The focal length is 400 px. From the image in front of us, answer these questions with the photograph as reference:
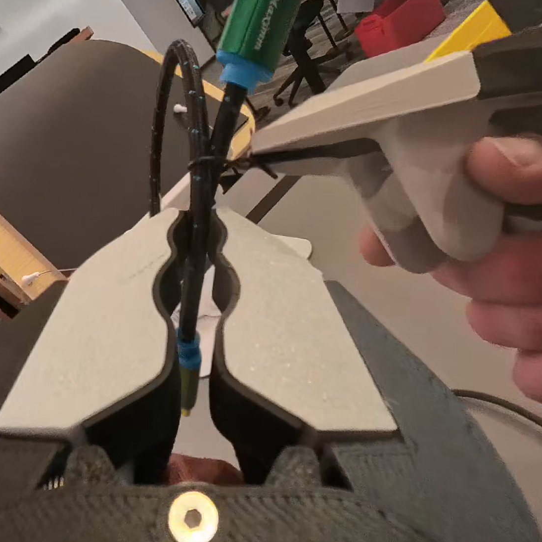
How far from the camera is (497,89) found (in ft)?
0.40

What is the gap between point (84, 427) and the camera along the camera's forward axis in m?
0.06

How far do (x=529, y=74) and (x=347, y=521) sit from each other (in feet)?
0.41

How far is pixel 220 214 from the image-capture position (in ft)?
0.39

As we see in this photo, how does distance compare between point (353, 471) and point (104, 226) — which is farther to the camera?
point (104, 226)

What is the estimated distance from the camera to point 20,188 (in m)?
0.42

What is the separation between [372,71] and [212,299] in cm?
60.5

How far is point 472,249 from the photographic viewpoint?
0.13 meters

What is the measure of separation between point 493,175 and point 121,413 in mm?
116

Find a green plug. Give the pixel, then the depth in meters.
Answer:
(261, 21), 0.108 meters

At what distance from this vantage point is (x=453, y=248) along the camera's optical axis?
128 millimetres

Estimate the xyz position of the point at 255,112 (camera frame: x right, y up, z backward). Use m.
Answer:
(-0.162, 1.411, -3.472)

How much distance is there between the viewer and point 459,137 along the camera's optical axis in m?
0.13

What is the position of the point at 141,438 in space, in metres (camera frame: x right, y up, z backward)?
(-0.024, -0.030, -0.070)

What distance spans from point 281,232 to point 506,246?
456mm

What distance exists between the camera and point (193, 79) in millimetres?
116

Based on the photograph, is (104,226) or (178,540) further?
(104,226)
